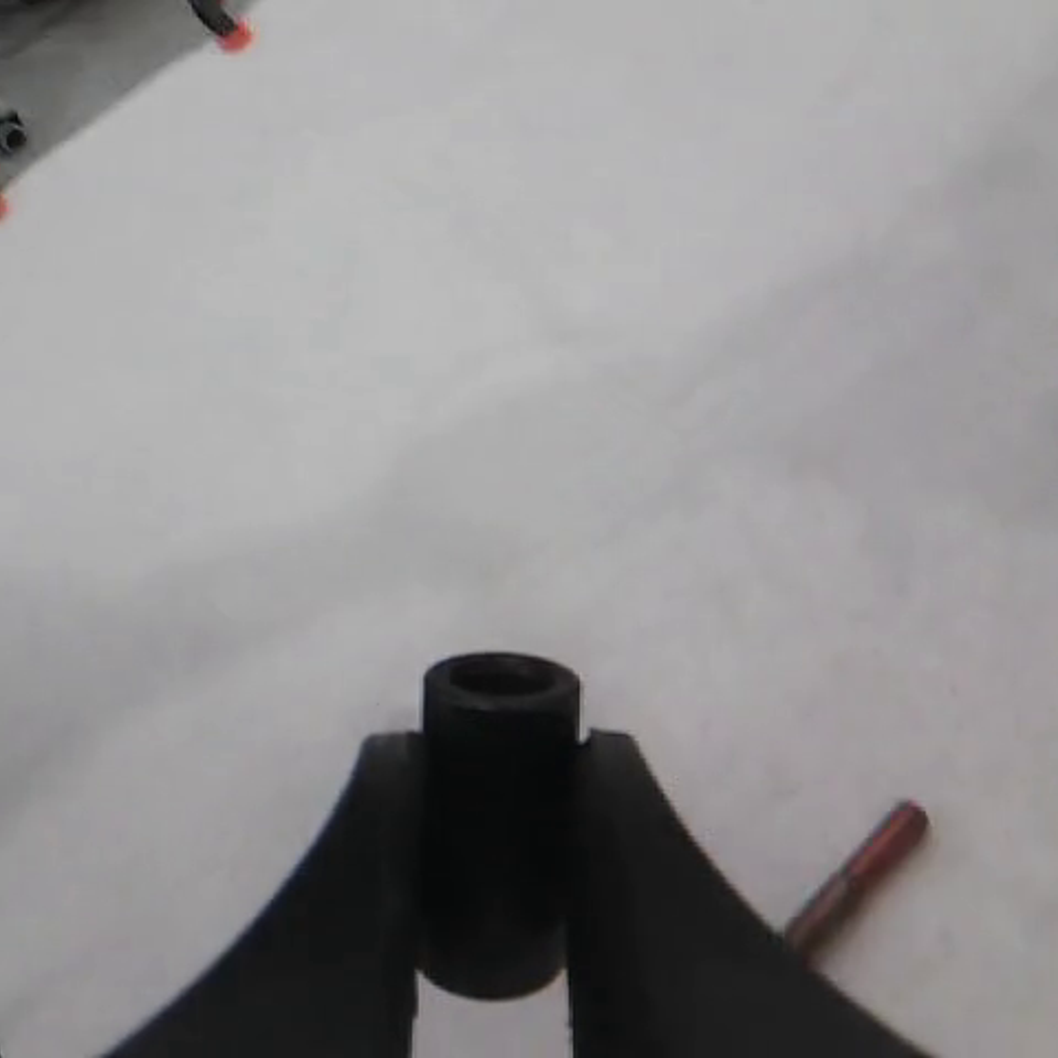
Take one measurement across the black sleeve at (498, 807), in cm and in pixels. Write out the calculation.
True size ≈ 3.5 cm
Edges: (493, 1000), (503, 654)
Apparent size = √((503 − 493)² + (1000 − 654)²) = 346 px
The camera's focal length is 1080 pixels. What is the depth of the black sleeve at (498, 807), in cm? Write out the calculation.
Distance from the camera = focal length × true size / apparent size = 1080 × 3.5 / 346 = 10.9 cm
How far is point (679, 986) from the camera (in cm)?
7.4
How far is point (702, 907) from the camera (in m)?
0.09
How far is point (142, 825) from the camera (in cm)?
38.0
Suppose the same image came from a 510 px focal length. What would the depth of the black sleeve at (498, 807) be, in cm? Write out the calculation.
Distance from the camera = focal length × true size / apparent size = 510 × 3.5 / 346 = 5.2 cm
